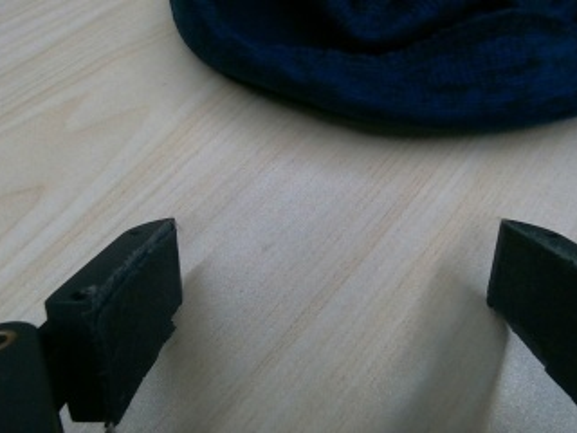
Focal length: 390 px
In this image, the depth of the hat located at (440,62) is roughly 0.132 metres.
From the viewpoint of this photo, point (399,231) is 0.117 metres away.
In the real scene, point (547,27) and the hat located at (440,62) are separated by 0.039 metres, point to point.
